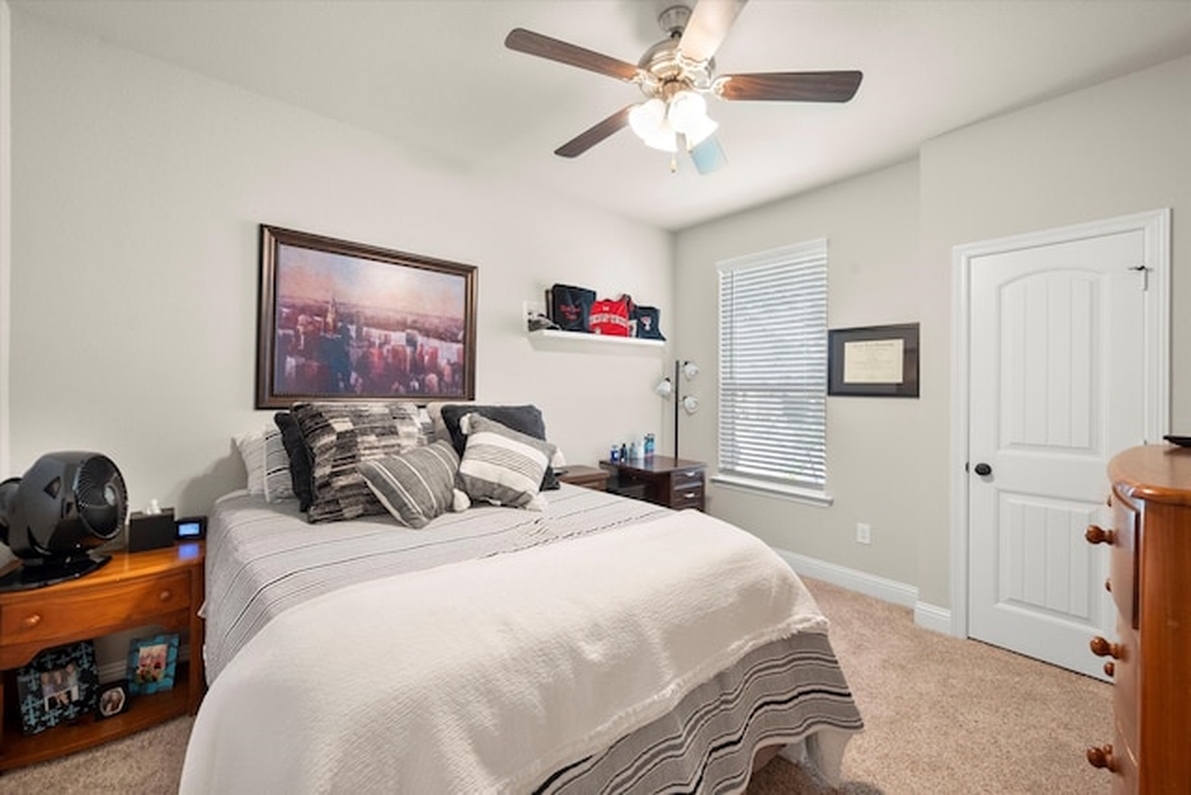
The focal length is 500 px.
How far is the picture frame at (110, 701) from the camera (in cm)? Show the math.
Opposite edges: (112, 681), (112, 717)
Real size ≈ 13.7 cm
Size in pixels = 717 - 681 = 36 px
Distance = focal length * real size / size in pixels = 500 * 13.7 / 36 = 190.3 cm
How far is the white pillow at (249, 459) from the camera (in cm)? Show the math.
Opposite edges: (248, 432), (258, 495)
Real size ≈ 29.2 cm
Size in pixels = sqrt((258 - 248)^2 + (495 - 432)^2) = 64 px
Distance = focal length * real size / size in pixels = 500 * 29.2 / 64 = 228.1 cm
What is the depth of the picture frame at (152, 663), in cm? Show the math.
Opposite edges: (155, 634), (154, 694)
Real size ≈ 24.4 cm
Size in pixels = sqrt((155 - 154)^2 + (694 - 634)^2) = 60 px
Distance = focal length * real size / size in pixels = 500 * 24.4 / 60 = 203.3 cm
